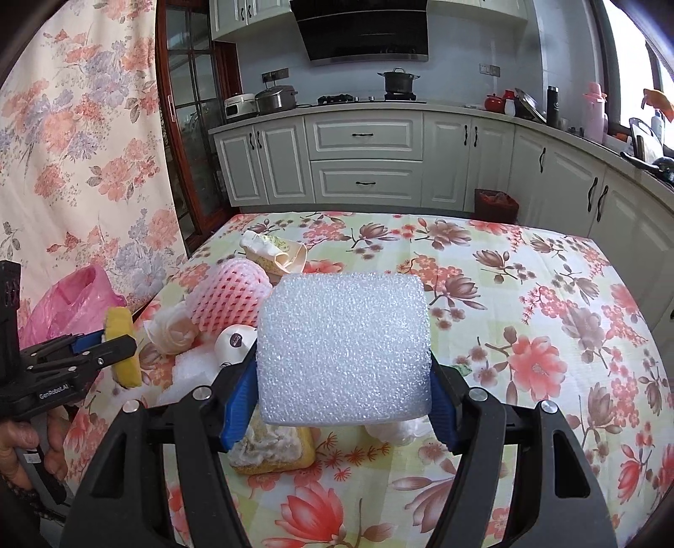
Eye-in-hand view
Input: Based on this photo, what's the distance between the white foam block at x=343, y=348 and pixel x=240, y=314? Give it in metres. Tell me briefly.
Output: Pixel x=240, y=314 lies at a distance from the white foam block at x=343, y=348 of about 0.158 metres.
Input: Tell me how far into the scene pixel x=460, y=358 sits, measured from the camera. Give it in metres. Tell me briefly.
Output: From the viewpoint of this photo, pixel x=460, y=358 is 0.225 metres away.
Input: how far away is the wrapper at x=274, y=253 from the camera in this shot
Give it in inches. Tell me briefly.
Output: The wrapper at x=274, y=253 is at a depth of 12.4 inches.
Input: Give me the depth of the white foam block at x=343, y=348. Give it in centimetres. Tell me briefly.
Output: The white foam block at x=343, y=348 is at a depth of 9.3 centimetres.
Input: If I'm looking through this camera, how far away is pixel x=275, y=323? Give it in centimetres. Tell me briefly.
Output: Pixel x=275, y=323 appears at a camera distance of 9.5 centimetres.
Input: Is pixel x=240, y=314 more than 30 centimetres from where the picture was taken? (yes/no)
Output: No
